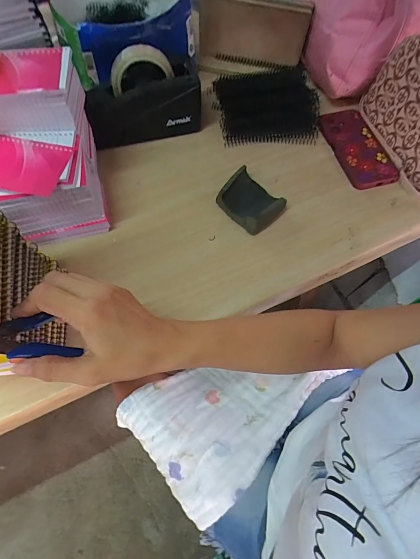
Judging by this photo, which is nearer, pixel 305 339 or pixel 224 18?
pixel 305 339

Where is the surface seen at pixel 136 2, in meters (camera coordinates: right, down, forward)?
(-0.142, -0.537, 0.622)

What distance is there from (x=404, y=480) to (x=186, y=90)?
54.6 centimetres

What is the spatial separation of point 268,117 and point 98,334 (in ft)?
1.69

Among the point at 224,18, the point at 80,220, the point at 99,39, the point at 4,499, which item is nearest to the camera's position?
the point at 80,220

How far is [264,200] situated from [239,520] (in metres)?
0.47

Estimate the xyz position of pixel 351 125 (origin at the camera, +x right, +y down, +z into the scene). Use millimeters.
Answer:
(265, -290, 603)

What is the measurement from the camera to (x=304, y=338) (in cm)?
34.2

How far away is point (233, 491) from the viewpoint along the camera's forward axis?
1.542ft

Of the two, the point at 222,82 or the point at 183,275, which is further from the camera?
the point at 222,82

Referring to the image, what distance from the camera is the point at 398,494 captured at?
0.608ft

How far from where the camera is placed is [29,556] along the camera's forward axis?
105.8 cm

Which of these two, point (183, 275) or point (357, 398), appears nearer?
point (357, 398)

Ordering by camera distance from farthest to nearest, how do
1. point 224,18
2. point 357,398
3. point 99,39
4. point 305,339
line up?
1. point 224,18
2. point 99,39
3. point 305,339
4. point 357,398

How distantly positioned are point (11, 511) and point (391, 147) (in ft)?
5.05

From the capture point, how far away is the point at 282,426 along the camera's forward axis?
0.51 m

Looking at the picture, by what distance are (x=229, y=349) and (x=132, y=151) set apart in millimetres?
418

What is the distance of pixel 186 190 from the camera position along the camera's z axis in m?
0.53

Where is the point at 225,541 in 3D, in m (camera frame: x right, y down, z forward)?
(0.023, 0.395, 0.483)

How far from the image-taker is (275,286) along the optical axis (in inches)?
17.99

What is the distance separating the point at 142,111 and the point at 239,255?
29.1cm

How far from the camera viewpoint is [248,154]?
56.9 centimetres

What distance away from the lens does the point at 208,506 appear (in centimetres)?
47.2
